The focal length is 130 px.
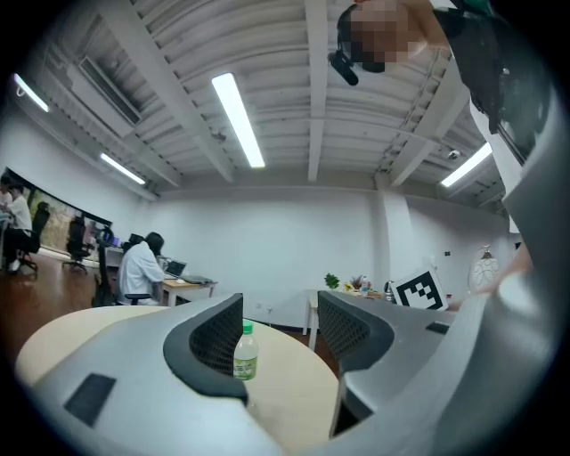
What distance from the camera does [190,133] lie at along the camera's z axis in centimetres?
148.5

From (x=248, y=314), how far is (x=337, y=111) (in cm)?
341.0

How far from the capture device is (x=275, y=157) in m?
2.374

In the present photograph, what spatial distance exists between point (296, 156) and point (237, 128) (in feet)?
4.417

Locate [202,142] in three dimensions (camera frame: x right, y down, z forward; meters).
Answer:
(-1.220, -1.275, 1.690)

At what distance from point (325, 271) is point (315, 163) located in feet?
5.877

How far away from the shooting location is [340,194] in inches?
97.65

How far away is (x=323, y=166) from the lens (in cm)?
248.6

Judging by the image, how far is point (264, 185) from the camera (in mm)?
2621

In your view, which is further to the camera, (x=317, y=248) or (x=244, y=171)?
(x=244, y=171)

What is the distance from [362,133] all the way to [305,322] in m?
3.097

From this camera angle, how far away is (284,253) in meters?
2.301

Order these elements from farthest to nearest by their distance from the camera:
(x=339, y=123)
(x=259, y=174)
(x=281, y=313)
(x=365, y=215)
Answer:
(x=259, y=174) → (x=365, y=215) → (x=281, y=313) → (x=339, y=123)

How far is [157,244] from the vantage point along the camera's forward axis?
1116mm

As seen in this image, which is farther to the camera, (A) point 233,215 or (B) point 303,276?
(A) point 233,215

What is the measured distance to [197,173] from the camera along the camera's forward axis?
2.938 metres

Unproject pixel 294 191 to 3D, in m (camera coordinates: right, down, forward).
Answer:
(0.233, -0.679, 2.607)
